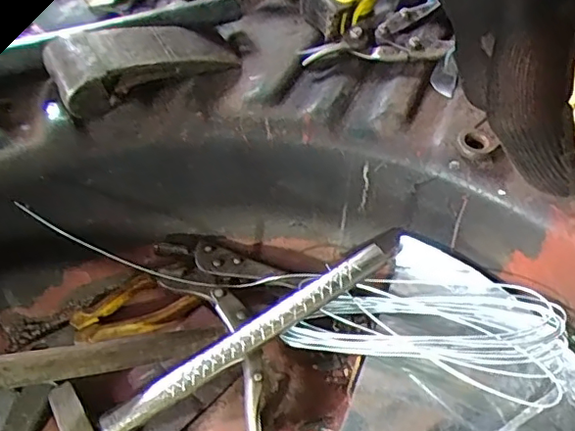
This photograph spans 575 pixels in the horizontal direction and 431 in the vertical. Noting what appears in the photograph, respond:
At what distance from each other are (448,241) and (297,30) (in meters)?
0.256

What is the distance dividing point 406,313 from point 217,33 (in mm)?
318

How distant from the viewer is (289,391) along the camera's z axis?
1.500ft

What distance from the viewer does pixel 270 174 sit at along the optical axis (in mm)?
506

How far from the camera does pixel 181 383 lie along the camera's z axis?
0.420 m

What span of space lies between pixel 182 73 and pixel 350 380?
0.970ft

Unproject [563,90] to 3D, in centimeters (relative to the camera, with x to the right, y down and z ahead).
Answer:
(7.9, -3.6, 16.3)

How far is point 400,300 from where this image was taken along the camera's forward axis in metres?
0.469

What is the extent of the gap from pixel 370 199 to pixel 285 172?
7.8 centimetres

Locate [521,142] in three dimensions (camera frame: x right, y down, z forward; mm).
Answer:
(71, -22, 172)

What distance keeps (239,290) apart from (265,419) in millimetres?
117

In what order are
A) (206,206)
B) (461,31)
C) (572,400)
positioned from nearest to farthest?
1. (461,31)
2. (572,400)
3. (206,206)

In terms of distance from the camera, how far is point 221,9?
0.539m

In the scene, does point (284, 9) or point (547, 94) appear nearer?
point (547, 94)

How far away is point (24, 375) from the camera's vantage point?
1.242ft

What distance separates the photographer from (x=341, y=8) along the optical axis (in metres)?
0.526

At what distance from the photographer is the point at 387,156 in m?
0.462

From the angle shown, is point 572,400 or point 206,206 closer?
point 572,400

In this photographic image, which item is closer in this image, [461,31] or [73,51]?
[461,31]

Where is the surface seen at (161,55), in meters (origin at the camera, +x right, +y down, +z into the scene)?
(-0.109, -0.138, 0.489)

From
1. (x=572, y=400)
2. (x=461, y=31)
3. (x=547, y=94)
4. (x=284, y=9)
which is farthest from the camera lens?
(x=284, y=9)

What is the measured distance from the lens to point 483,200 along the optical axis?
44.0cm

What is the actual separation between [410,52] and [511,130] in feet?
1.191
